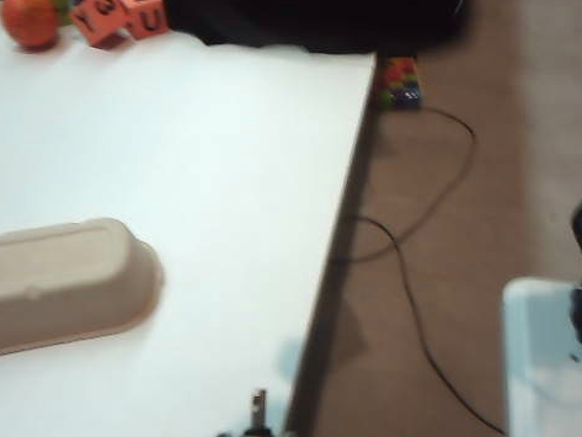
Q1. Checking: how far is the point at 115,154 from my camera right now (mm)?
A1. 669

Q2. is the point at 395,149 behind the point at 117,341 depth-wise
(yes/no)
A2. Yes

Q3. Report the depth value at the point at 91,344. Use mm.
A3. 483

Q4. Depth reading at the point at 14,63 (mm)?
A4. 818

Q5. What is the true 3D distance from the point at 117,341 to the point at 91,344 (mm)?
A5. 21

